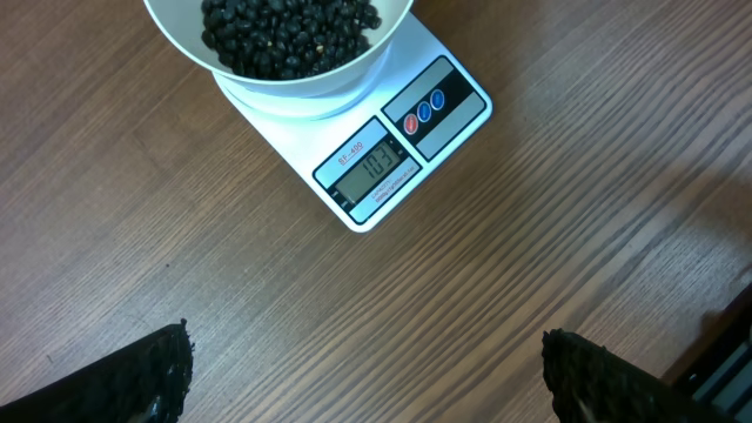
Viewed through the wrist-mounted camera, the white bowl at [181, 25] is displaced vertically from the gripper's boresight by seventy-four millimetres up.
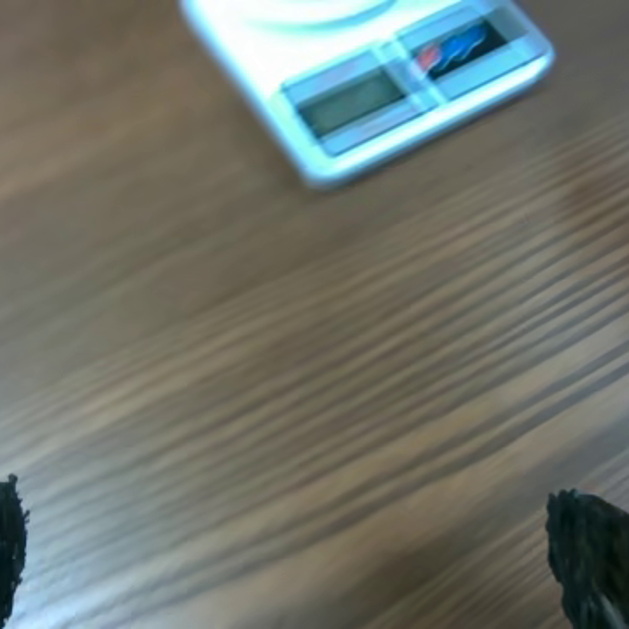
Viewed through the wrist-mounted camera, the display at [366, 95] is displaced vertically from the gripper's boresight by forty-six millimetres up.
